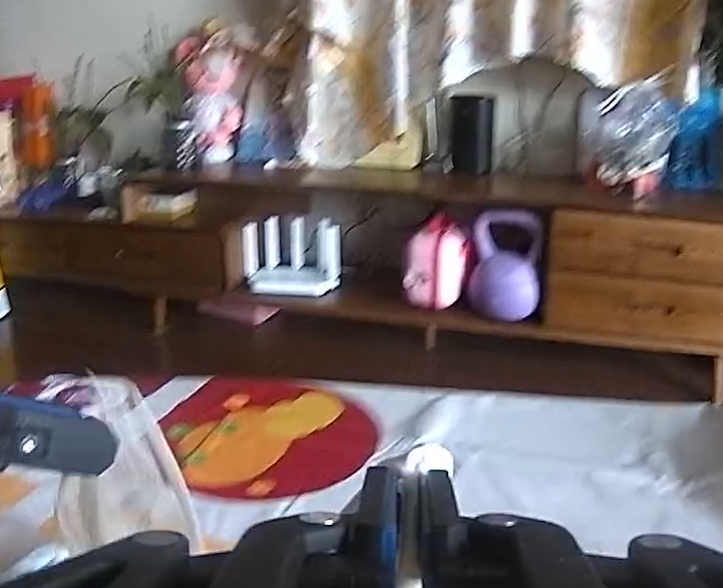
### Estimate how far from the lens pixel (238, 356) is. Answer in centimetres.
It's roughly 199.7 centimetres from the lens.

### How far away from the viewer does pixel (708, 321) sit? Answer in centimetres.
About 163.2 centimetres.

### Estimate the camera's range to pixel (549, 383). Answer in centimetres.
Approximately 177.2 centimetres.

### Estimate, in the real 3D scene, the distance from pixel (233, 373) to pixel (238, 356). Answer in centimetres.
10.4 centimetres or so.

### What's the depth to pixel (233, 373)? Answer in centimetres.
Maybe 190.0 centimetres.

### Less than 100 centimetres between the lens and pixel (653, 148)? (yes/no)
No.

